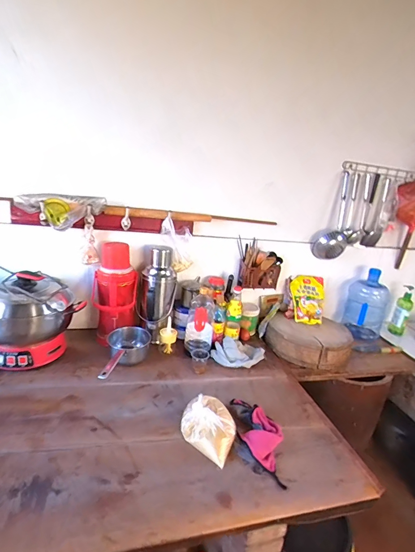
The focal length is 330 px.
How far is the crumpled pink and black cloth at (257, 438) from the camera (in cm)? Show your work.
Edges: (233, 399), (286, 489)
Physical size ≈ 31.5 cm
Size in the image = sqrt((286 - 233)^2 + (489 - 399)^2) = 104 px
Distance from the camera = focal length * physical size / size in the image = 330 * 31.5 / 104 = 100.0 cm
